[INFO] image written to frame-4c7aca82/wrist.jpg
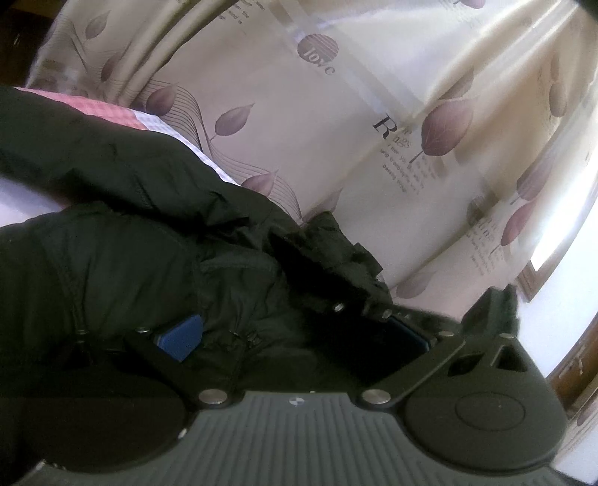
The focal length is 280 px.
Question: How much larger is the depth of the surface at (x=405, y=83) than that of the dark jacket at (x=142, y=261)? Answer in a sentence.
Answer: Relative to the camera, the surface at (x=405, y=83) is deeper than the dark jacket at (x=142, y=261) by 30.8 centimeters.

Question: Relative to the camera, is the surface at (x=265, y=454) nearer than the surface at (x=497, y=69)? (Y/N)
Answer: Y.

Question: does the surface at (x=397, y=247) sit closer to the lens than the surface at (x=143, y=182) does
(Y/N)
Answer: N.

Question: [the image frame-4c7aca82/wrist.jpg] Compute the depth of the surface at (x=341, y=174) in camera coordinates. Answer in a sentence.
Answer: The surface at (x=341, y=174) sits 52.5 centimeters from the camera.

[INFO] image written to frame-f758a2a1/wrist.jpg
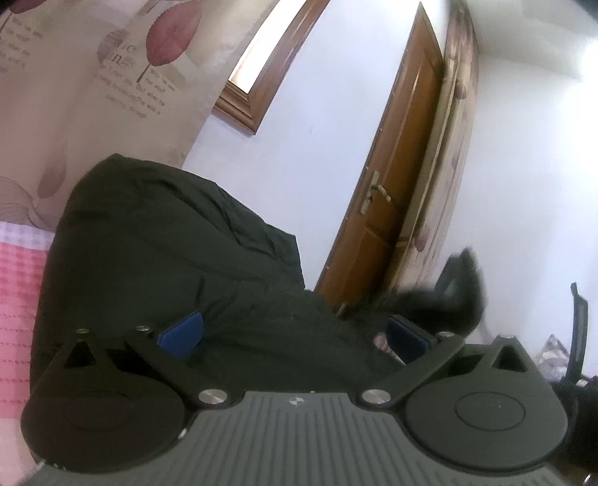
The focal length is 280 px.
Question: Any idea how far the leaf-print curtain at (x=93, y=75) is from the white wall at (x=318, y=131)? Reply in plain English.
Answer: Straight-line distance, the leaf-print curtain at (x=93, y=75) to the white wall at (x=318, y=131): 56.7 centimeters.

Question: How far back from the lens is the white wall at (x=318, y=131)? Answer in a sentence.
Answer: The camera is separated from the white wall at (x=318, y=131) by 70.2 centimeters.

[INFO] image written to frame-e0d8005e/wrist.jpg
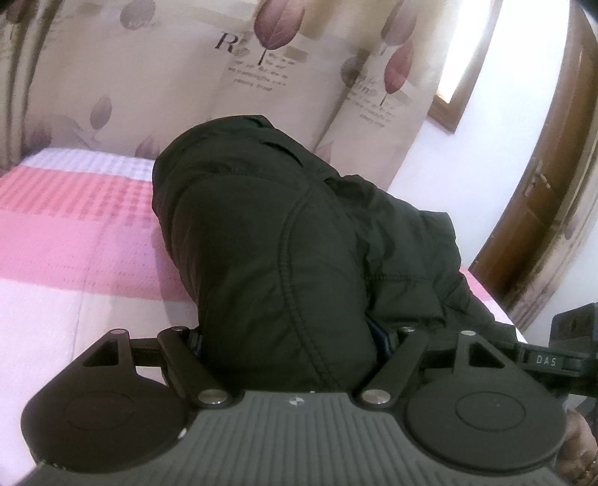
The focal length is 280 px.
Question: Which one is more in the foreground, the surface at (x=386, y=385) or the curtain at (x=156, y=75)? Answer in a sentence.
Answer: Of the surface at (x=386, y=385) and the curtain at (x=156, y=75), the lower depth value goes to the surface at (x=386, y=385).

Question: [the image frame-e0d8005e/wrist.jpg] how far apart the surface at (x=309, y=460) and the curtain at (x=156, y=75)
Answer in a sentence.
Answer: The distance separating the surface at (x=309, y=460) and the curtain at (x=156, y=75) is roughly 63.9 centimeters.

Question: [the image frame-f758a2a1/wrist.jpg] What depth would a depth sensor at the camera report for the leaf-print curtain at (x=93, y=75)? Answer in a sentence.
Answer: The leaf-print curtain at (x=93, y=75) appears at a camera distance of 27.1 centimeters.

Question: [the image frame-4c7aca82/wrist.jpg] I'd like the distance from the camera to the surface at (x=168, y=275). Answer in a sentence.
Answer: The z-distance from the camera to the surface at (x=168, y=275) is 16.4 centimeters.

